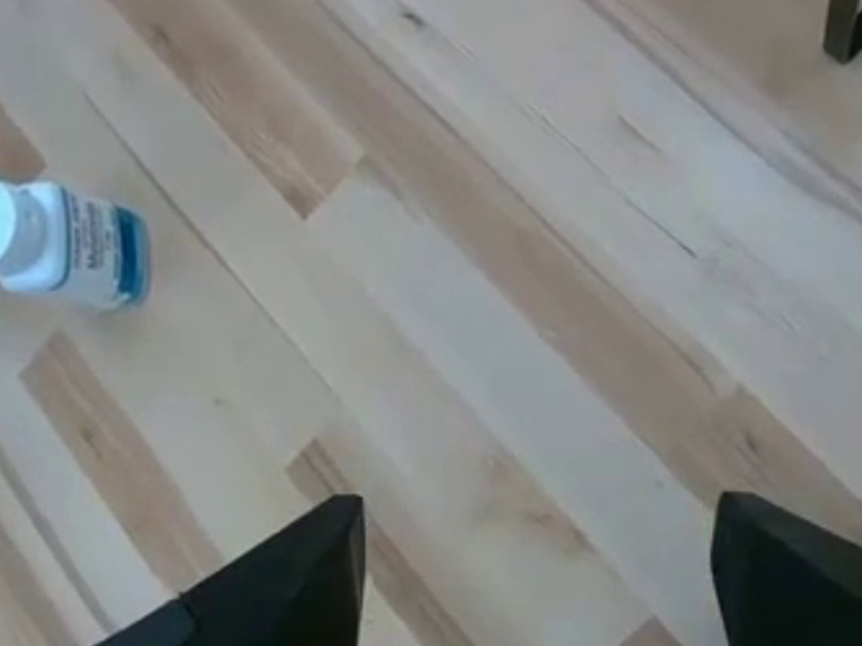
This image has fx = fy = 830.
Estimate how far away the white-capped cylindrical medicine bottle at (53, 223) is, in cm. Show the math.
Physical size ≈ 4.8 cm
Edges: (40, 291), (61, 187)
Size in pixels = √((61 - 40)² + (291 - 187)²) = 106 px
Distance = focal length · physical size / size in pixels = 830 · 4.8 / 106 = 37.6 cm
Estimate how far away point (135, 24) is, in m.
0.44
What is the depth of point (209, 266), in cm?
41.4
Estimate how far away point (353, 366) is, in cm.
38.3
